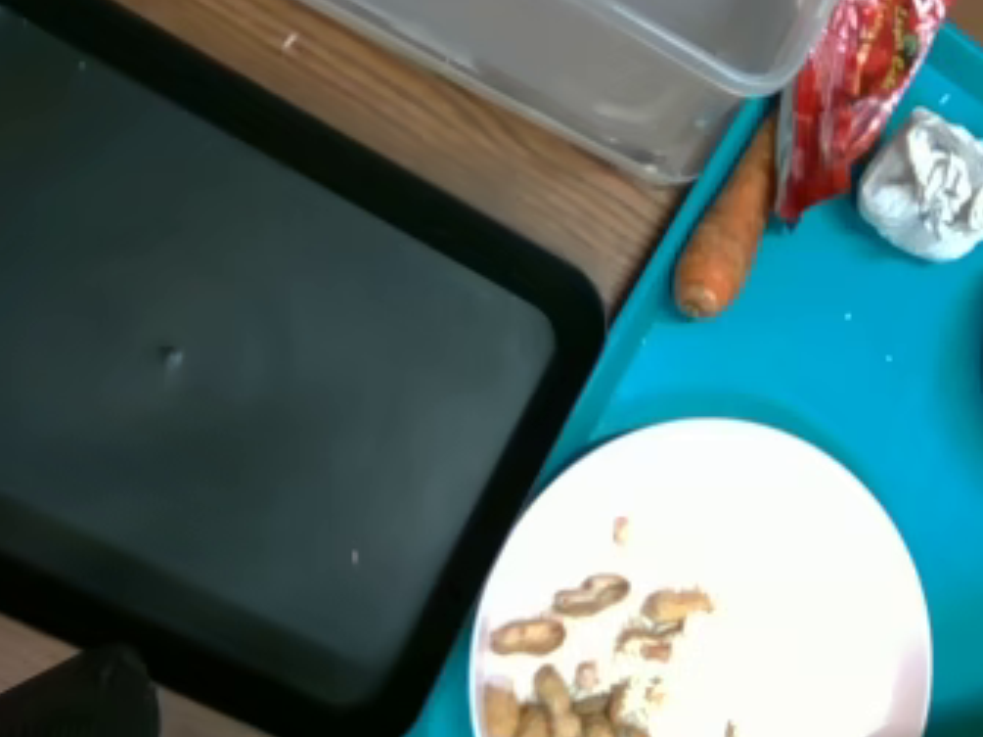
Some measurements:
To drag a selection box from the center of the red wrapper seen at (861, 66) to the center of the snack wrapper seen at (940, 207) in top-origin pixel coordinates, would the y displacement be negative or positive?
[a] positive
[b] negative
a
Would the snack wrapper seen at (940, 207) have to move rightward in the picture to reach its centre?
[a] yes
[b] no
b
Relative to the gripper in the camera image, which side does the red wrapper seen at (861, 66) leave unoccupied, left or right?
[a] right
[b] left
b
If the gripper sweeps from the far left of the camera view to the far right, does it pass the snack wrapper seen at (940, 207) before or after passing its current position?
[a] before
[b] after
b
